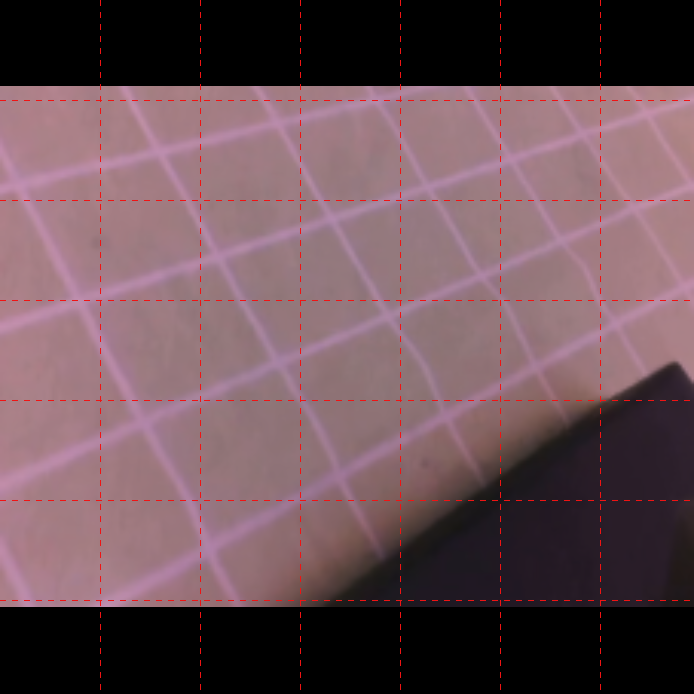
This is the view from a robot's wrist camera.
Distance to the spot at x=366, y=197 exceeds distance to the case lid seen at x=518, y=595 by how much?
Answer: 8.1 cm, approximately.
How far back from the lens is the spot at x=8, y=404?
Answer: Approximately 26.0 cm.
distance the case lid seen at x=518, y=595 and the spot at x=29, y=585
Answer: Estimated: 12.9 cm.
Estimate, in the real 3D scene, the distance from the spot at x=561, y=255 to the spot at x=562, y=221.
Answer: About 1.6 cm.
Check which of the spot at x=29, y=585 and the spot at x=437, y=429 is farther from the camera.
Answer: The spot at x=437, y=429 is further.
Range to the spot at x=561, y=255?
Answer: Estimated at 37.6 cm.
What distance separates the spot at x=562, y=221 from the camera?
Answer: The camera is 38.4 cm from the spot at x=562, y=221.
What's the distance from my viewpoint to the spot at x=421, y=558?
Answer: That's 25.5 cm.
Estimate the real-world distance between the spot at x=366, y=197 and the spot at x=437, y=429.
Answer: ~8.9 cm
